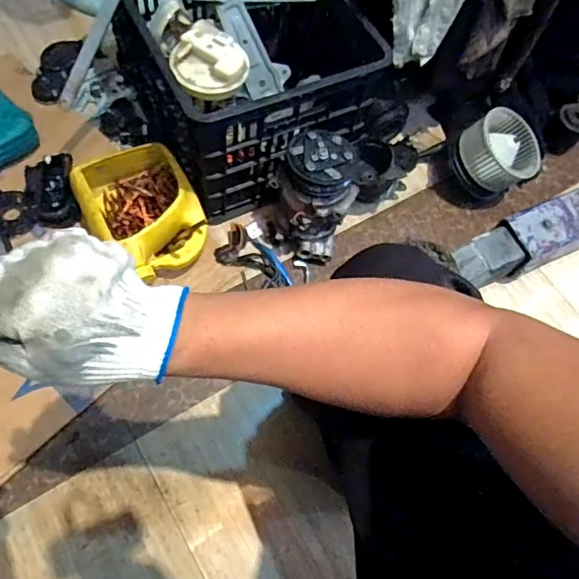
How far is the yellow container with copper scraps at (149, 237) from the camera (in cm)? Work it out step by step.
Edge pixels: (103, 156), (152, 281)
Physical span ≈ 22.9 cm
Apparent span = sqrt((152 - 103)^2 + (281 - 156)^2) = 134 px
Focal length ≈ 500 px
Depth = focal length * physical span / apparent span = 500 * 22.9 / 134 = 85.4 cm
